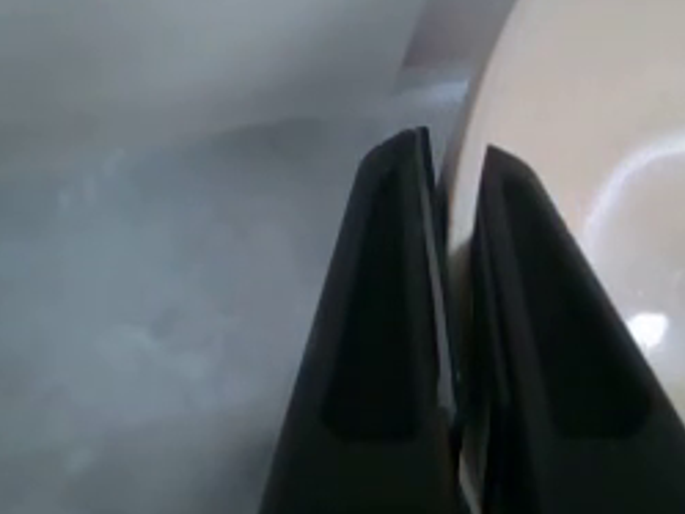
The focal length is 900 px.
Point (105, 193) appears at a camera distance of 32in.
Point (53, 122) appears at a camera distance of 25in.
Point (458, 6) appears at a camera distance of 30in.
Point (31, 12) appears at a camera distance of 19in.
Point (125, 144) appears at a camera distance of 28in.
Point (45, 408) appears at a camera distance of 30in.
